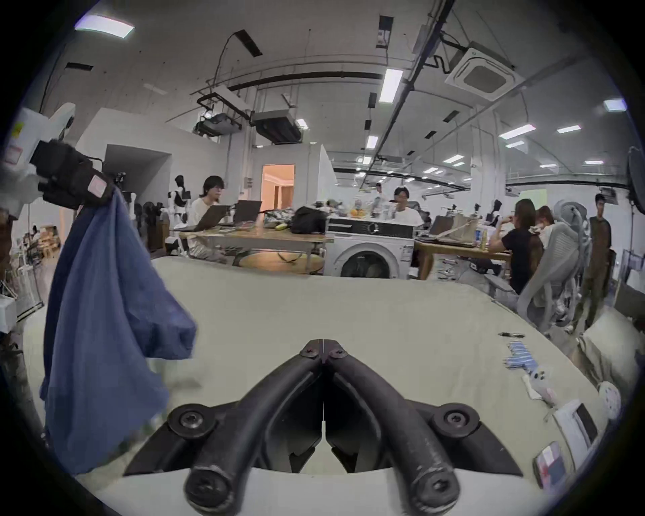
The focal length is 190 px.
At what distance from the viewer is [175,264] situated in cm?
88.9

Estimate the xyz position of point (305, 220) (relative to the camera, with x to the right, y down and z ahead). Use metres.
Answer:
(-0.103, -0.234, 1.158)

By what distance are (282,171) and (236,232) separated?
5.729 metres

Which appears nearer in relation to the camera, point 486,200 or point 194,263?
point 194,263

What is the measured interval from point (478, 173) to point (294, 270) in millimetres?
6677

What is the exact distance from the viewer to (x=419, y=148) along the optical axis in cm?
700.5

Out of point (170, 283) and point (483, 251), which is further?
point (483, 251)

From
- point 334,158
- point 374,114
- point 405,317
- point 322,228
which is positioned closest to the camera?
point 405,317

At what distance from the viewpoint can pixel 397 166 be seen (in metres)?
7.303

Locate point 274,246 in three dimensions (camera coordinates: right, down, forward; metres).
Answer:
(-0.293, -0.074, 1.147)

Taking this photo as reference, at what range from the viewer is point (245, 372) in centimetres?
31.9

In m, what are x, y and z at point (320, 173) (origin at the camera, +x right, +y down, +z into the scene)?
(-0.055, -2.815, 5.958)

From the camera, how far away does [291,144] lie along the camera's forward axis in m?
5.539

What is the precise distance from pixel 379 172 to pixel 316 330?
8.021 m

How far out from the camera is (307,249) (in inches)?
50.93

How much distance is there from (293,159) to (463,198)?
20.458 ft

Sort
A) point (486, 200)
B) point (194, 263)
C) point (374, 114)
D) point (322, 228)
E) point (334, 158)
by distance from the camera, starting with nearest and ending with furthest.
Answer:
point (194, 263) < point (322, 228) < point (486, 200) < point (374, 114) < point (334, 158)

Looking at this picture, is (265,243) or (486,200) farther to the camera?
(486,200)

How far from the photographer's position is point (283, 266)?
4.962ft

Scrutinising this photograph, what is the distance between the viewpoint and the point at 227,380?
0.289 metres

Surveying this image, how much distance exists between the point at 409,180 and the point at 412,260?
7.447m

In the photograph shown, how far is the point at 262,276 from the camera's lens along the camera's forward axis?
0.890m

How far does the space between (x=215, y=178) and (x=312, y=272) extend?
1346mm
